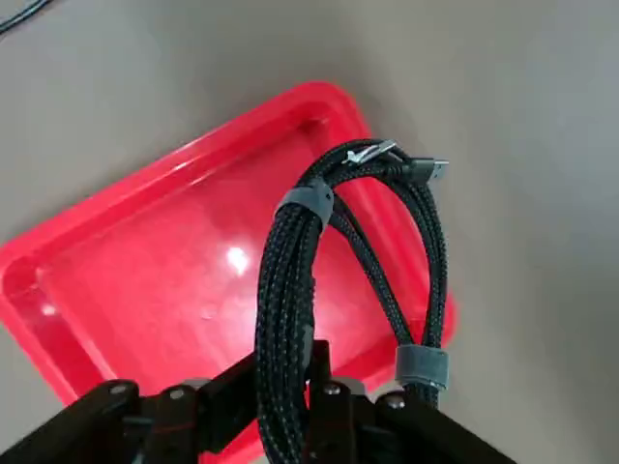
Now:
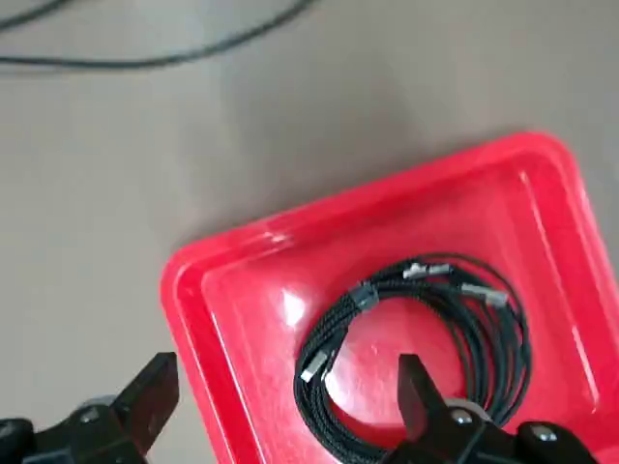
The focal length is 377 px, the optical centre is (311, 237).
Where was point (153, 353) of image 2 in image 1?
[4, 358]
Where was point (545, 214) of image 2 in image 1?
hidden
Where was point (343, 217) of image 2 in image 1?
[150, 188]
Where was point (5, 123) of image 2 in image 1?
out of view
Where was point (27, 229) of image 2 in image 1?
out of view
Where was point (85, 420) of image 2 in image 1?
on the gripper
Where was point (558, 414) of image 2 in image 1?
hidden
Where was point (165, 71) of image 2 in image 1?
out of view
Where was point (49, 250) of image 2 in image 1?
out of view
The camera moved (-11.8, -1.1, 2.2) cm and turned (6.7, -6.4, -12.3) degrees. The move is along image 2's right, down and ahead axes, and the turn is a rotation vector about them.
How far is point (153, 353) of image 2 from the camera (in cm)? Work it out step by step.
In image 1: (4, 358)
Lens distortion: small
Without the rotation = (4, 358) rotated by (-6.7, 6.4, 12.3) degrees = (38, 334)
Parallax in x = 38 - 153 = -115 px
Pixels from centre = 38 - 311 = -273 px
Depth = (focal length * move right - pixels from centre * move ahead) / parallax = (377 * (-11.8) - (-273) * 2.2) / (-115) = (-4448.6 - (-600.6)) / (-115) = -3848 / (-115) = 33.5 cm
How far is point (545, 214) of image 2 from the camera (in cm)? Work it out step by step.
In image 1: hidden, so can't triangulate
Depth: about 31.3 cm
